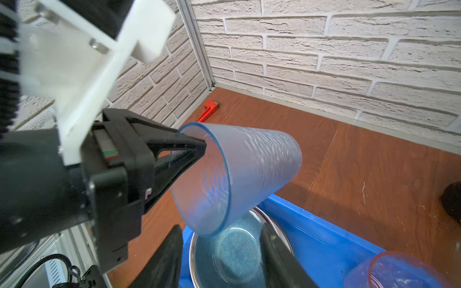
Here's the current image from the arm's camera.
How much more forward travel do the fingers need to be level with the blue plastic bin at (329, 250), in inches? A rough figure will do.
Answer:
5 inches.
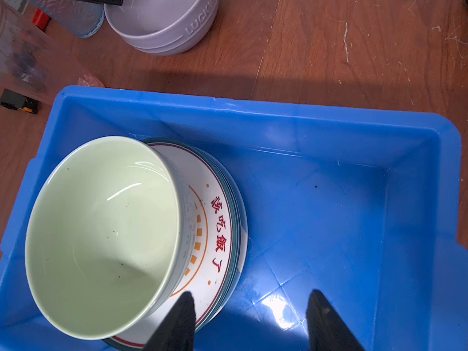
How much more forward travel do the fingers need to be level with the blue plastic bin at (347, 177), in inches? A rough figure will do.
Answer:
6 inches.
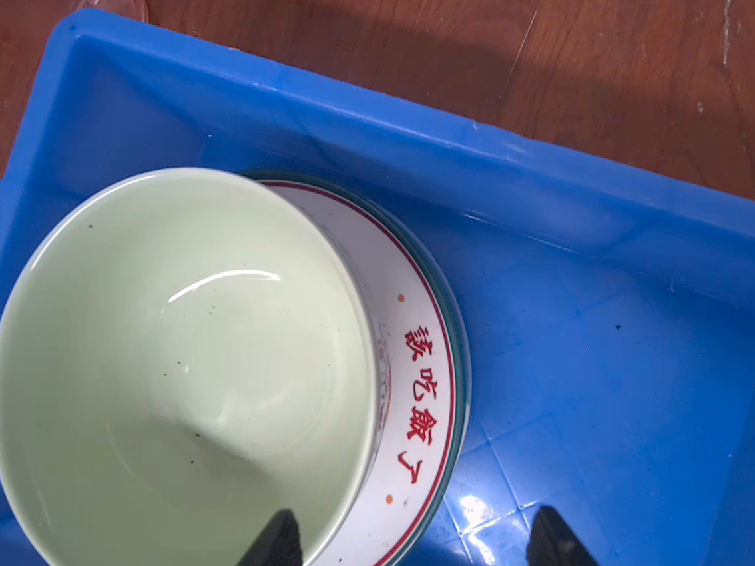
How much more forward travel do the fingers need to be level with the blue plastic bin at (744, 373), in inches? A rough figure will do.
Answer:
5 inches.
